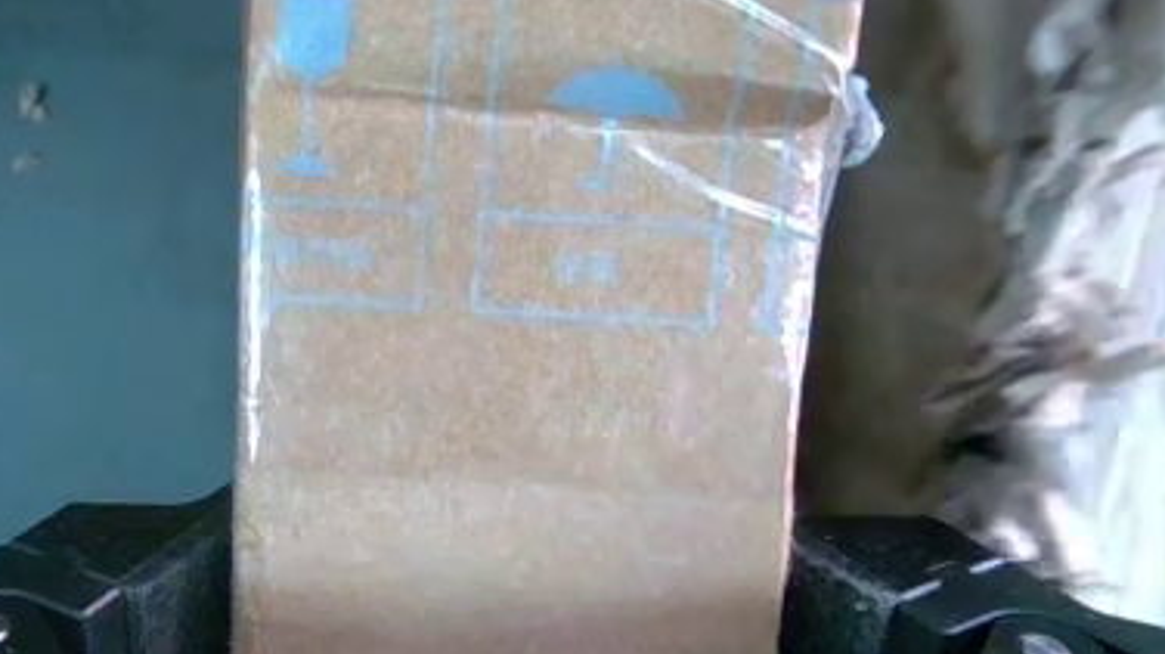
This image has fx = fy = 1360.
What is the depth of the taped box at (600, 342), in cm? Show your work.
Actual span ≈ 5.1 cm
Opposite edges: (243, 335), (800, 346)
Span in pixels = sqrt((800 - 243)^2 + (346 - 335)^2) = 557 px
Depth = focal length * actual span / span in pixels = 1360 * 5.1 / 557 = 12.5 cm
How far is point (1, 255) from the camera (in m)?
0.370
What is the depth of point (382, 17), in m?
0.117
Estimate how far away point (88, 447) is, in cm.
38.4
